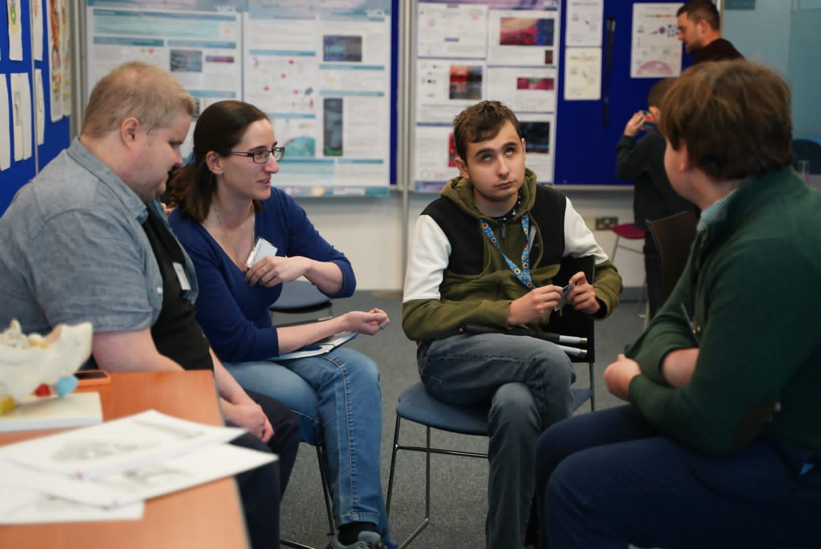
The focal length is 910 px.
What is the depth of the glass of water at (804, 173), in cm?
433.6
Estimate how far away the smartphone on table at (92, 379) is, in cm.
151.6
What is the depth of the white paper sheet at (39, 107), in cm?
330.9
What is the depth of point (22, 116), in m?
2.82
